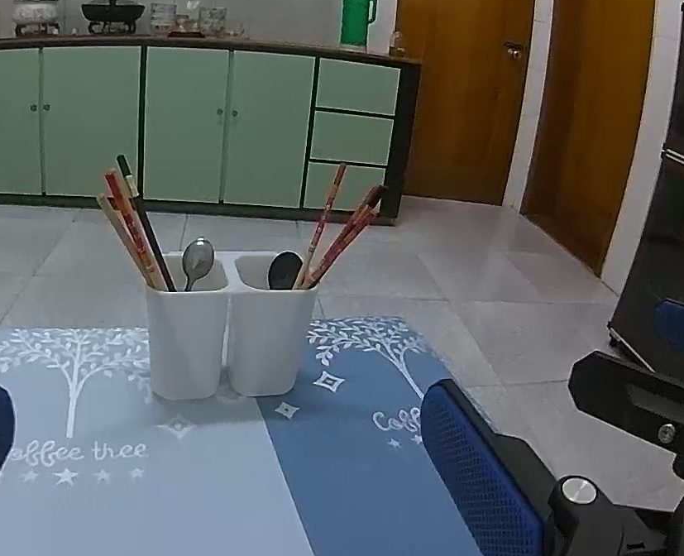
the silver spoon located at x=197, y=258 distance to camera: 44.6 cm
lens-to-white two-compartment holder located at x=230, y=331 distance: 43.6 cm
the dark spoon located at x=284, y=269 observed depth: 47.9 cm
shallower of the spot at pixel x=124, y=378 and the blue mat located at x=151, y=546: the blue mat located at x=151, y=546
the white two-compartment holder located at x=230, y=331 distance from the dark spoon located at x=284, y=269: 8.2 cm
